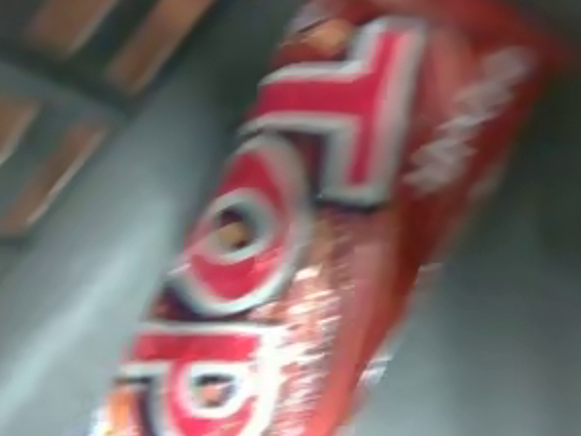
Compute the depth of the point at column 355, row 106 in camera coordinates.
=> 4.5 inches or so.
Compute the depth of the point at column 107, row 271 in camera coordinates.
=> 5.6 inches or so.
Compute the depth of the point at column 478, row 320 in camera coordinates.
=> 5.4 inches or so.
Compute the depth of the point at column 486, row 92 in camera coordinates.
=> 4.4 inches or so.
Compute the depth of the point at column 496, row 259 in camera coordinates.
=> 5.3 inches or so.
